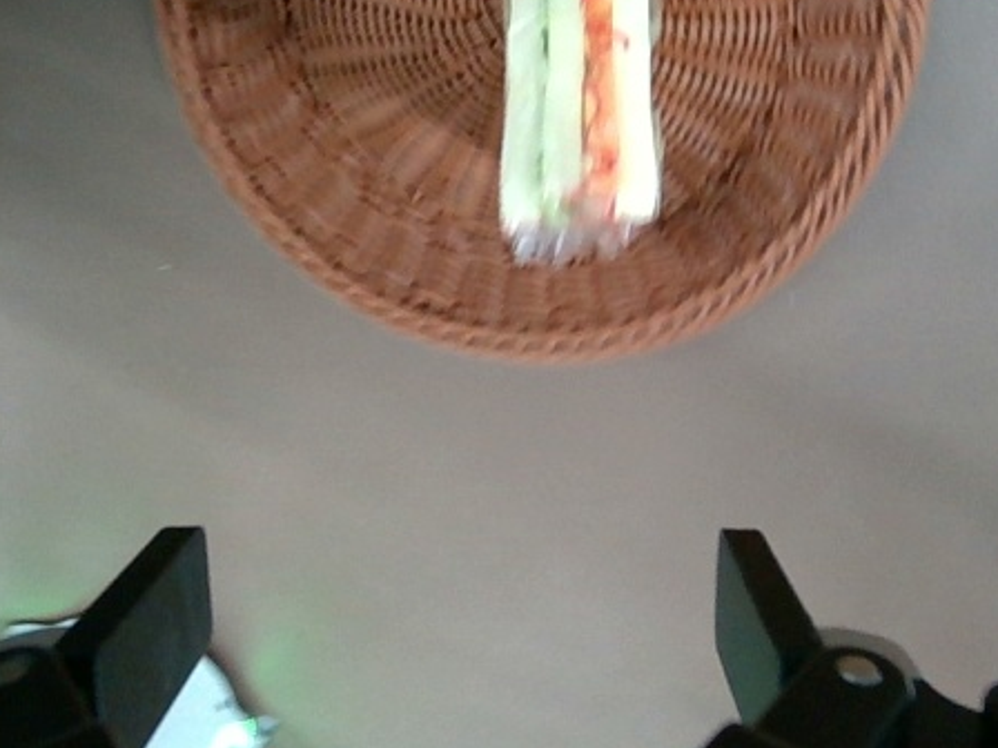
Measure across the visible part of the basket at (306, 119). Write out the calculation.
Actual size ≈ 29.0 cm
Edges: (163, 38), (921, 38)
Apparent size = 921 − 163 = 758 px
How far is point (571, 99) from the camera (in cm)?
28.5
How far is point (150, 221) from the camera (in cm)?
44.7
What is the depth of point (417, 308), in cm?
39.5
